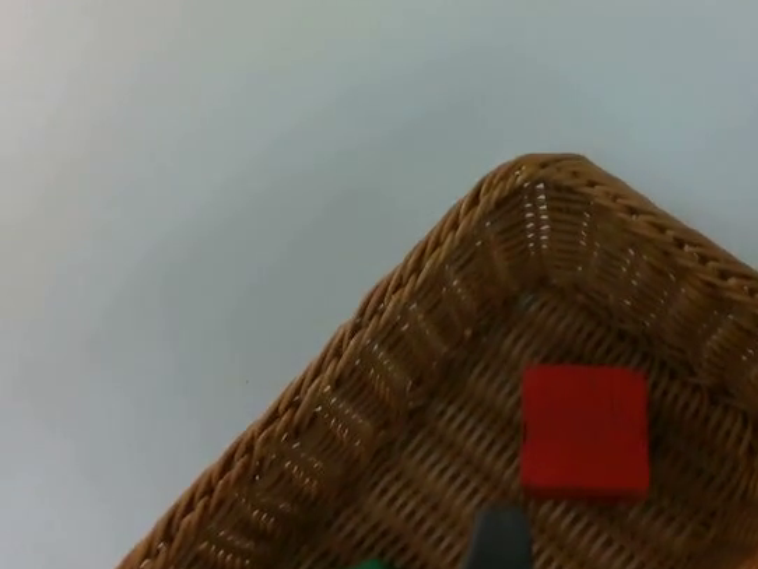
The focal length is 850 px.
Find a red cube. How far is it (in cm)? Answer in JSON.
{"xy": [585, 446], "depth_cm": 32.9}
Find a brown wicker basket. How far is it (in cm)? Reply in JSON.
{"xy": [374, 460], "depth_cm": 38.9}
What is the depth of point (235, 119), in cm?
47.4
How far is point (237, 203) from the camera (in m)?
0.456
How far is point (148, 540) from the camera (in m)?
0.335
